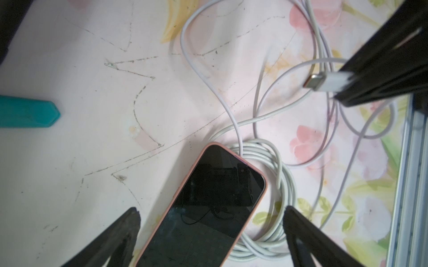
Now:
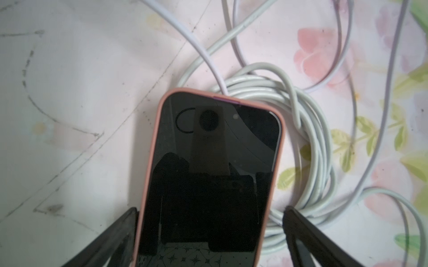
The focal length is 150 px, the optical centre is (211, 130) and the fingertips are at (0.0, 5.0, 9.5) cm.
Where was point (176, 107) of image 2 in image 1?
[212, 152]
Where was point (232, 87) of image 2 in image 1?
[245, 148]
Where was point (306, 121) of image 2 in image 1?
[284, 186]
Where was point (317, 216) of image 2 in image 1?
[271, 251]
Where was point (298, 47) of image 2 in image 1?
[295, 136]
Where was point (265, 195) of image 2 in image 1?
[243, 221]
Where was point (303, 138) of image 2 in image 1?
[279, 196]
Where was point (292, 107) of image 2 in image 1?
[277, 174]
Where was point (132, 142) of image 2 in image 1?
[177, 156]
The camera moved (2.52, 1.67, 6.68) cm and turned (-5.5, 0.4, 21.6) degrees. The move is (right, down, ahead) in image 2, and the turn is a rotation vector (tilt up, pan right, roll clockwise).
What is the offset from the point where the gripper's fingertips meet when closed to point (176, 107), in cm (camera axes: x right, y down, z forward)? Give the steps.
Same point in image 1: (212, 152)
Lens distortion: small
Corrected for the turn = (212, 152) rotated by (5.5, -0.4, -21.6) degrees = (216, 136)
Disparity in x = 216 - 176 = 40 px
Pixels from centre = 216 - 211 = 5 px
Depth = (focal length × move right - pixels from centre × move ahead) / disparity = (150 × 2.52 - 5 × 6.68) / 40 = (378 - 33.4) / 40 = 344.6 / 40 = 8.6 cm
Right of the camera = (x - centre x) × depth / focal length = (176 - 211) × 8.6 / 150 = -2.0 cm
Down from the camera = (y - centre y) × depth / focal length = (107 - 130) × 8.6 / 150 = -1.3 cm
Offset = (right, down, depth) - fingertips = (-2.0, -1.3, 8.6) - (0.0, 5.0, 9.5) = (-2.0, -6.3, -0.9) cm
Is that point where the fingertips would close? no
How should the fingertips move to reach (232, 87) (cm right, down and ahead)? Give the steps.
Same point in image 1: (245, 148)
Lens distortion: small, but non-square pixels can throw off triangulation
Depth by eye ≈ 10.9 cm
Right of the camera ≈ 1.5 cm
Down from the camera ≈ -2.9 cm
Offset = (right, down, depth) - fingertips = (1.5, -2.9, 10.9) - (0.0, 5.0, 9.5) = (1.5, -7.9, 1.4) cm
Is that point where the fingertips would close? no
